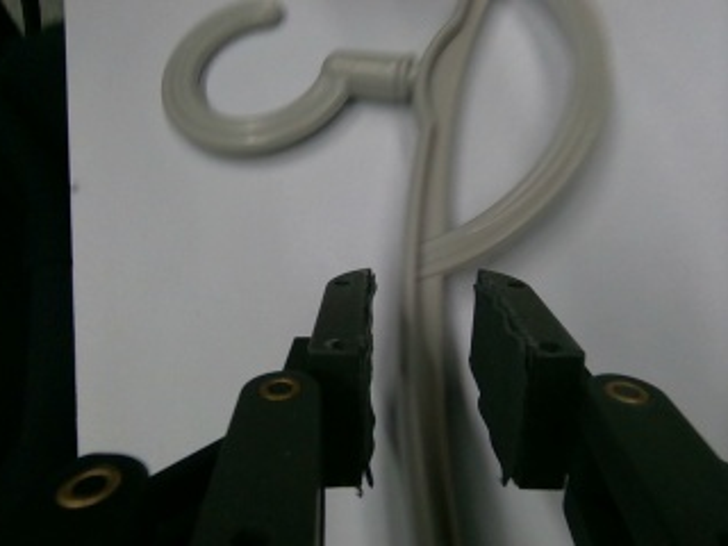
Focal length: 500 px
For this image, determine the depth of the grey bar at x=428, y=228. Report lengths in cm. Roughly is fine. 13 cm.
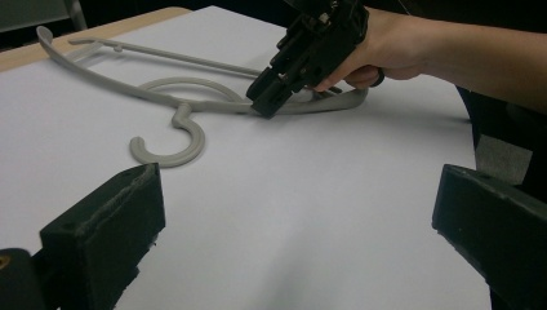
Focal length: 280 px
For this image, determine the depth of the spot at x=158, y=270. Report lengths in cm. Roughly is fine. 18 cm.
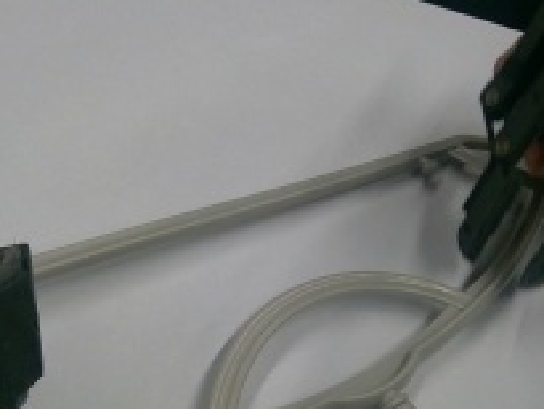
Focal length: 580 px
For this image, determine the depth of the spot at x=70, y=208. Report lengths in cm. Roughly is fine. 26 cm.
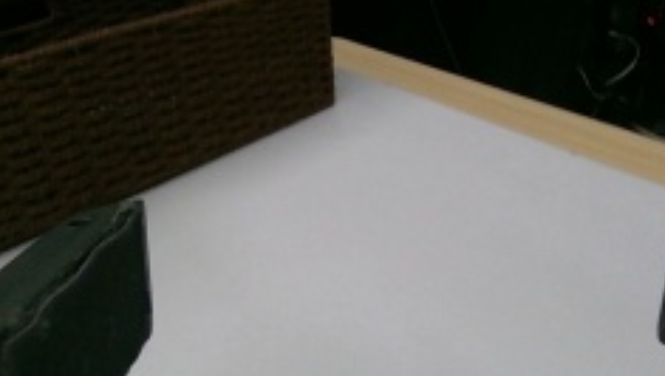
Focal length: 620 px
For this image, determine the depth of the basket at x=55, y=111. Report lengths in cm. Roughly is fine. 40 cm.
